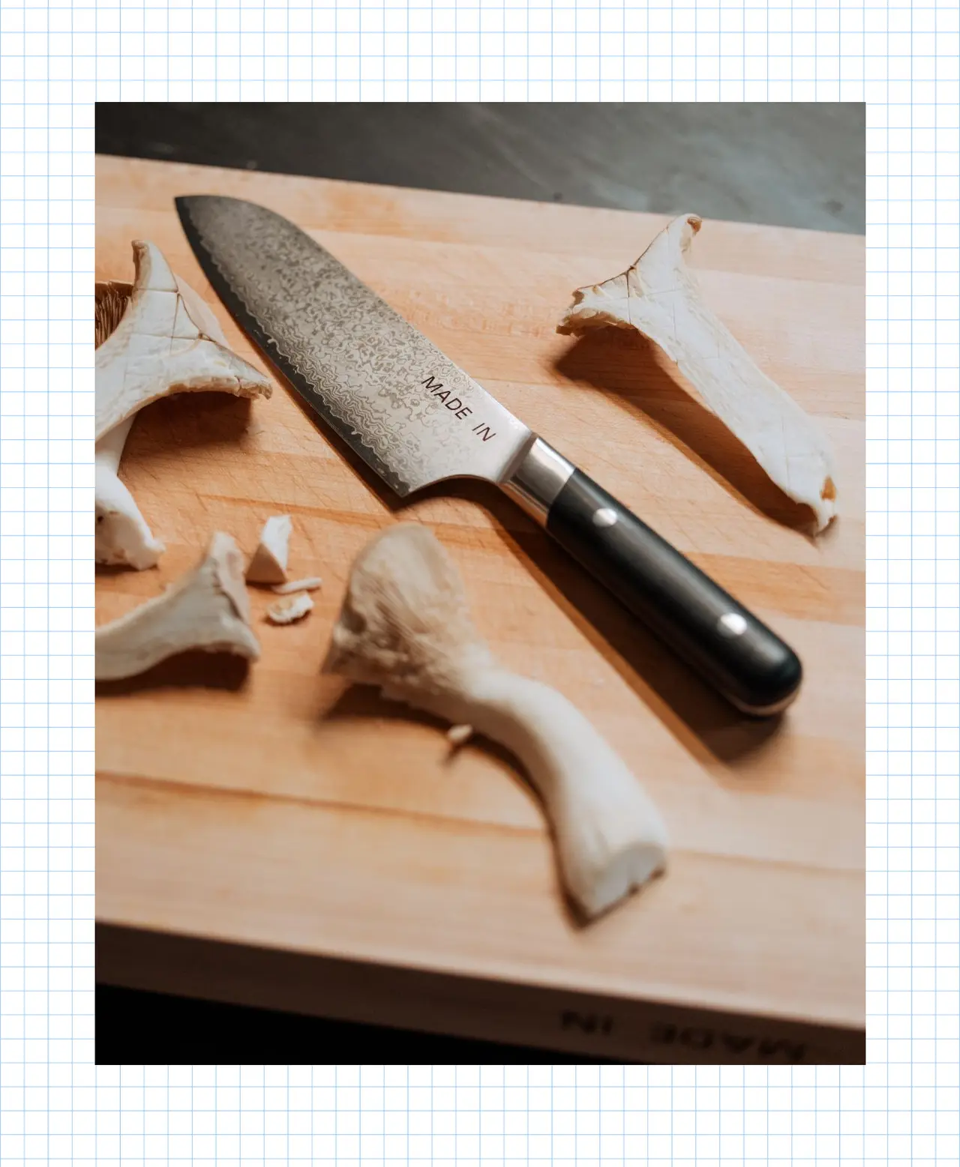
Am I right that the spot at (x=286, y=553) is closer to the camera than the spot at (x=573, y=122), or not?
yes
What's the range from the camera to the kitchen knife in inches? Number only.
18.3
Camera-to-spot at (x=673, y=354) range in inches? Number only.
19.0
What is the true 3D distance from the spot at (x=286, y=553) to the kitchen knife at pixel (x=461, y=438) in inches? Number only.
2.8
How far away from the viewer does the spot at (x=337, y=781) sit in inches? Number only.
16.3
